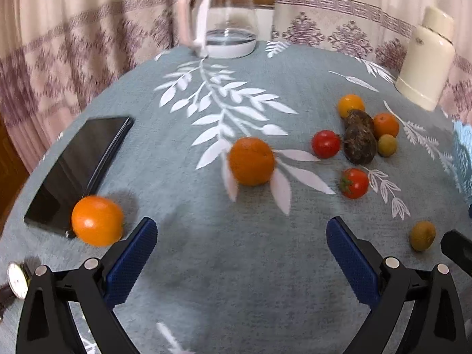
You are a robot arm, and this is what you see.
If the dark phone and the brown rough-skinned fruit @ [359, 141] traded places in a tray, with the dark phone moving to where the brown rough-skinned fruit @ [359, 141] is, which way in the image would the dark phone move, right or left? Right.
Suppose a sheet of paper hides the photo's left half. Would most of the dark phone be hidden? Yes.
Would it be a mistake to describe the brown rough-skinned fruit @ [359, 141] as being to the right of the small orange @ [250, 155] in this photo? No.
